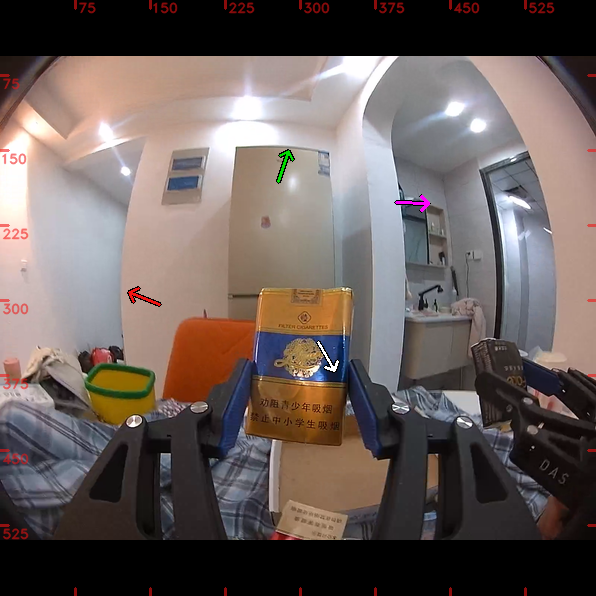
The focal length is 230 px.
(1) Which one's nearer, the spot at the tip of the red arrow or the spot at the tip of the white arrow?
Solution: Pretty sure it's the spot at the tip of the white arrow.
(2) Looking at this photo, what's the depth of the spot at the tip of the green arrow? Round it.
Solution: I'd estimate 3 feet.
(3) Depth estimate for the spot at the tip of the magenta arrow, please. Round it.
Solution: Maybe 6 feet.
